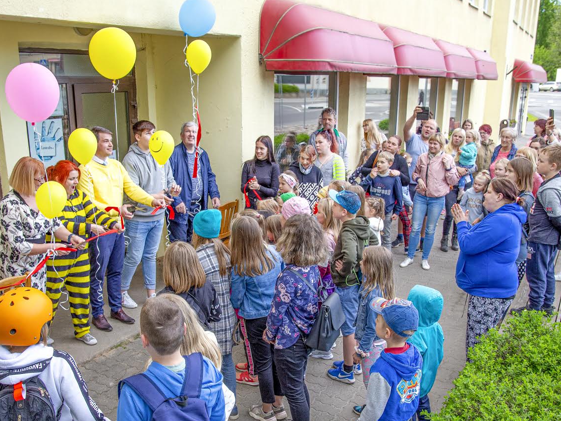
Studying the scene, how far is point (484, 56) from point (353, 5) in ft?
26.8

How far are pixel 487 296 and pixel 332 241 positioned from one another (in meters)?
1.37

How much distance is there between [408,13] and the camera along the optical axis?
10403 mm

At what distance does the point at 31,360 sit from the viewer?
2.27 m

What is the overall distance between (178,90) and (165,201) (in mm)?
1989

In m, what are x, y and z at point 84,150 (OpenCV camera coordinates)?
(-1.67, -0.51, 4.27)

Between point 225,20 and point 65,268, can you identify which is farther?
point 225,20

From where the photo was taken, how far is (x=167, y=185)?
5683 mm

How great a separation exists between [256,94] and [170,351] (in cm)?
473

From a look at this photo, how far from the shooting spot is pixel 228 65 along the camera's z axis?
20.3 feet

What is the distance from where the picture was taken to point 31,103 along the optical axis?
358 centimetres

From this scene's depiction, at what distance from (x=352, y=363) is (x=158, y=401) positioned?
259 centimetres

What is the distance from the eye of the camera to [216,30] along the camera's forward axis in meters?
5.68

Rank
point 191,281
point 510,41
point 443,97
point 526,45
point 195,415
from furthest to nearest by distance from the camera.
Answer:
point 526,45 → point 510,41 → point 443,97 → point 191,281 → point 195,415

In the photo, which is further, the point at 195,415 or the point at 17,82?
the point at 17,82

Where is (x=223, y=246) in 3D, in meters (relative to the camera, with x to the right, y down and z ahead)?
(-0.42, 0.27, 3.64)

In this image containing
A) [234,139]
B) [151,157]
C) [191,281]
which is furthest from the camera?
[234,139]

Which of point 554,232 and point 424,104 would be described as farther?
point 424,104

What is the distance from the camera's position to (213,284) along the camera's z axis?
352cm

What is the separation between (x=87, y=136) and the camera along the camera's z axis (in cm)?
427

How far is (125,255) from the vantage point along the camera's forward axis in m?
5.57

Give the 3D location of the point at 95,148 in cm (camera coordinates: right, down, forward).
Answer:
(-161, -54, 438)

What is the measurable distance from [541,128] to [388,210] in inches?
225
